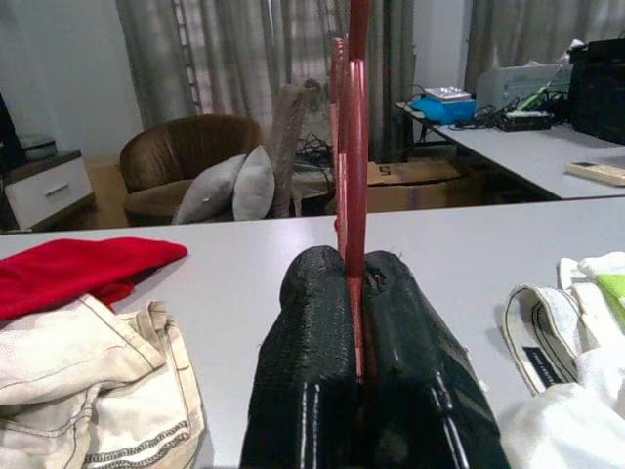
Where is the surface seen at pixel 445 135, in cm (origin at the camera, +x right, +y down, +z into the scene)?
(39.7, -30.5, 120.3)

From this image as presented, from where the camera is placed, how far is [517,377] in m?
0.311

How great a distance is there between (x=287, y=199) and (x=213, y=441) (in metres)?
1.080

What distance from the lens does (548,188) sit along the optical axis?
2.282 feet

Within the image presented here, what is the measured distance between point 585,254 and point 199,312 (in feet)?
1.483

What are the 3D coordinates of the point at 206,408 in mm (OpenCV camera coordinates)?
(-84, 135, 307)

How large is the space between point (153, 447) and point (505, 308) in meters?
0.306

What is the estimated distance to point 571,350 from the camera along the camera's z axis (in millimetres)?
298

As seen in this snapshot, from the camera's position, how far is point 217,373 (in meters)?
0.340

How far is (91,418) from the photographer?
280mm

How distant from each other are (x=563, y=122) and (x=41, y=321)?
1318 millimetres

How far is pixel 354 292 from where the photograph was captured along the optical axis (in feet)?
0.257

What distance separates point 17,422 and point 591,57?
1.320 metres

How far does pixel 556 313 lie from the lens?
318 mm

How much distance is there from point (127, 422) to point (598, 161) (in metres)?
0.938

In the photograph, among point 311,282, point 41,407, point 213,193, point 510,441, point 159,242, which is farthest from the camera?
point 213,193

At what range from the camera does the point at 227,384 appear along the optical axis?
327mm

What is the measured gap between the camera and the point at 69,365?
30.5 cm

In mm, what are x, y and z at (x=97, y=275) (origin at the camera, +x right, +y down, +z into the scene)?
(-248, 45, 448)

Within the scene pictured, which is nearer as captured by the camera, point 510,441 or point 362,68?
point 362,68

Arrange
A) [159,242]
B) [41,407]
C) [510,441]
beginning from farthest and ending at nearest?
[159,242]
[41,407]
[510,441]

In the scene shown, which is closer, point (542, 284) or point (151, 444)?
point (151, 444)

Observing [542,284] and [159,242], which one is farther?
[159,242]
